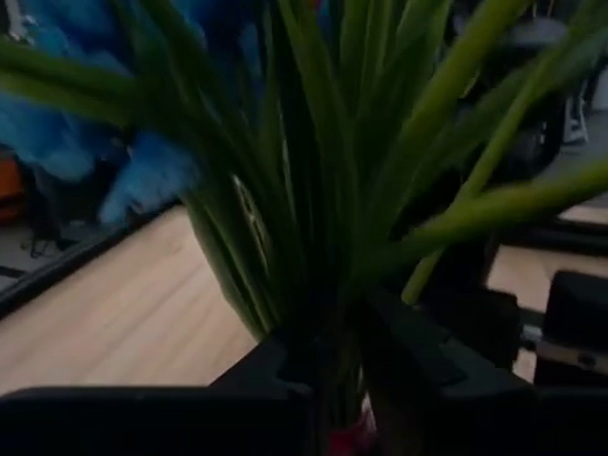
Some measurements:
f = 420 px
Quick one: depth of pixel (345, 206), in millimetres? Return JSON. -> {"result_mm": 89}
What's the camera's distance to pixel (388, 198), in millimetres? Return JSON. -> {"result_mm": 91}
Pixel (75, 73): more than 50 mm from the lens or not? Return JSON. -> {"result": true}
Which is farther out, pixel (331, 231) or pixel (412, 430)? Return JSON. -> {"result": "pixel (331, 231)"}
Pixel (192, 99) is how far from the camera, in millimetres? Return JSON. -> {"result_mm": 81}
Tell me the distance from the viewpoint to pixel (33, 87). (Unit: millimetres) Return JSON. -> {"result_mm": 72}
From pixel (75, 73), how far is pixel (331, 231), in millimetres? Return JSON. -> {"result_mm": 56}
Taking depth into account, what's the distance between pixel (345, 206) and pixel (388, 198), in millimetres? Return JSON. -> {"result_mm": 10}
